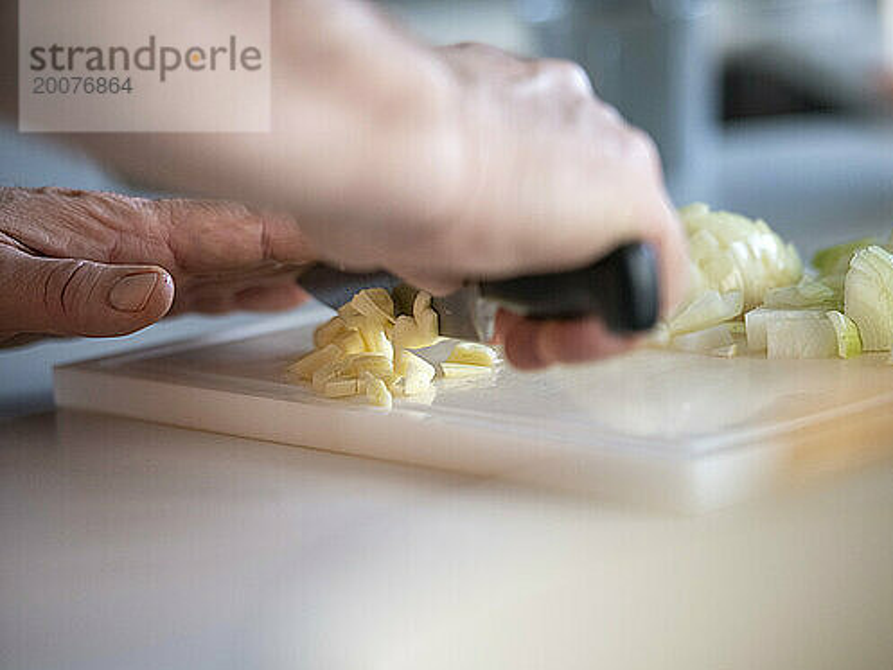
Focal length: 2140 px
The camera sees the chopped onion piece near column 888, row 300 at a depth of 74.9 centimetres.
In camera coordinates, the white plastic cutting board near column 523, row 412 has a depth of 70.0 centimetres.
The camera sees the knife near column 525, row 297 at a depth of 61.1 centimetres.
